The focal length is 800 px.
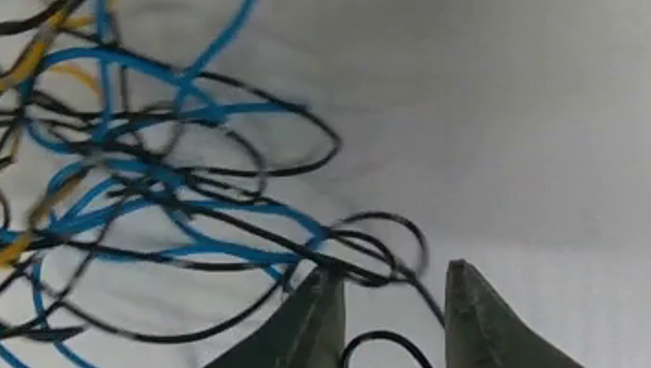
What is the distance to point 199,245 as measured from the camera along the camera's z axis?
0.628 ft

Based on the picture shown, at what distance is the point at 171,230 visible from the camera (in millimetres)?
191

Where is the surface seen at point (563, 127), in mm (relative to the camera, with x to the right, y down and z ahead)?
(49, -12, 160)

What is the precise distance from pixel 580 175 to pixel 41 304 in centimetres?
13.8

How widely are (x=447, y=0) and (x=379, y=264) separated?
62 millimetres

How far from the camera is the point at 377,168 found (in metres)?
0.173

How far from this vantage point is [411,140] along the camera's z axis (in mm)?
169

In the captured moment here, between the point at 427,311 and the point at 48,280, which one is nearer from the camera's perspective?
the point at 427,311

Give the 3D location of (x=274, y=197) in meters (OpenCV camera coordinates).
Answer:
(-0.011, 0.003, 0.182)

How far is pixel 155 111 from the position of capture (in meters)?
0.180

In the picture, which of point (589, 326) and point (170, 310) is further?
point (170, 310)

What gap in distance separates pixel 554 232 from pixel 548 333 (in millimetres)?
26

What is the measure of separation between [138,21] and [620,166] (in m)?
0.106

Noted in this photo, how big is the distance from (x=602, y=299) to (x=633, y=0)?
0.066 meters

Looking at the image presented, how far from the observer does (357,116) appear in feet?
0.558

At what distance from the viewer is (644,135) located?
0.157 m

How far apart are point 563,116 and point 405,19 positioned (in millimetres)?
38

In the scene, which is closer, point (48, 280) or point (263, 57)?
point (263, 57)

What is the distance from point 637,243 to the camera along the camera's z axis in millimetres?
166

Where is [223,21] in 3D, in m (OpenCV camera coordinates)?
(-0.021, -0.034, 0.169)

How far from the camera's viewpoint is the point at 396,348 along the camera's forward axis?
0.627ft
